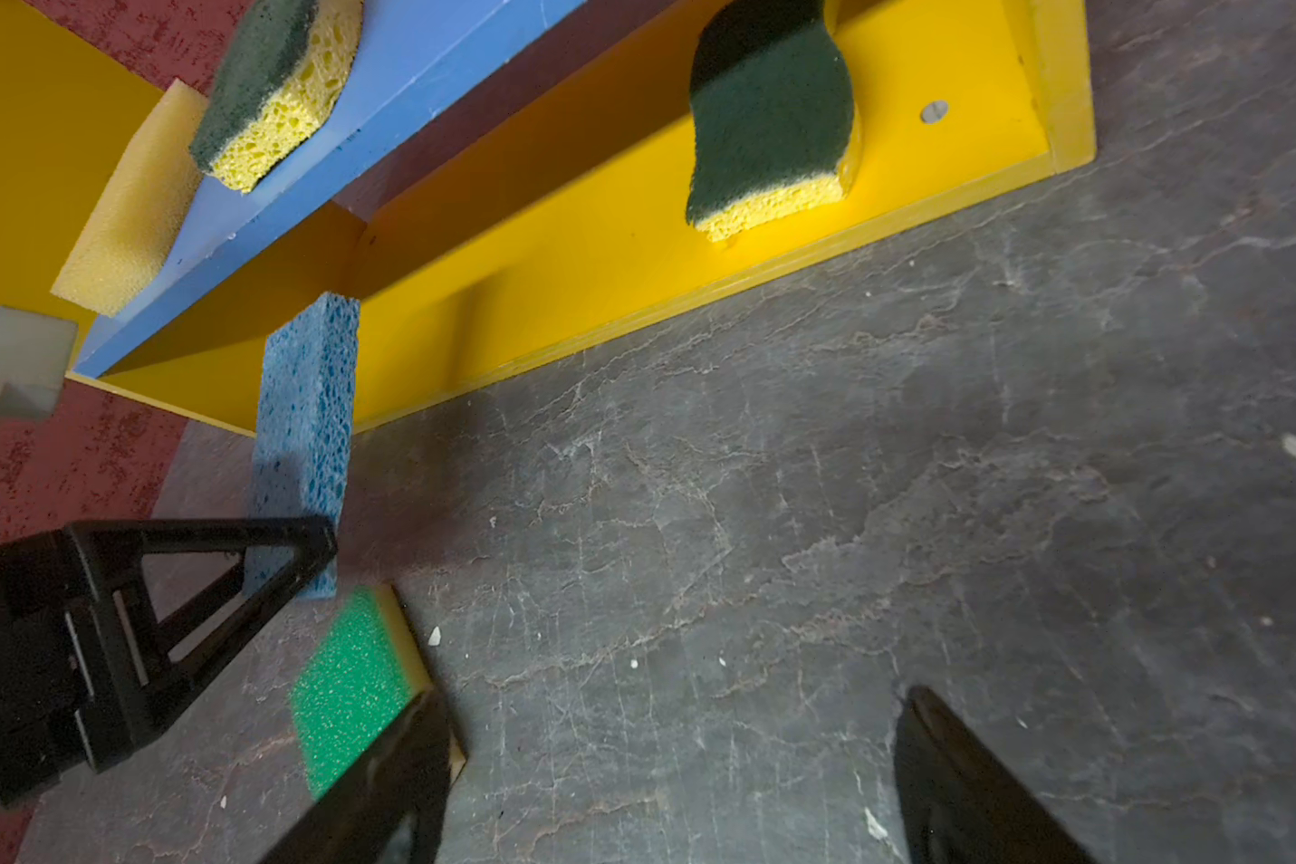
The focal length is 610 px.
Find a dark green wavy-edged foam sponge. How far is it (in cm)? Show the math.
Position in the image: (772, 89)
Opposite edges: (692, 112), (852, 88)
Size in the image = sqrt((852 - 692)**2 + (112 - 88)**2) = 162 px
Physical size ~ 7.0 cm
Distance = focal length * physical size / size in the image = 610 * 7.0 / 162 = 26.4 cm
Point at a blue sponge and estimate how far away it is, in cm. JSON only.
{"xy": [295, 462], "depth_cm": 25.4}
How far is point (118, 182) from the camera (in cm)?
32.1
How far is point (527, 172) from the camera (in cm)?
39.2
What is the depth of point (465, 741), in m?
0.267
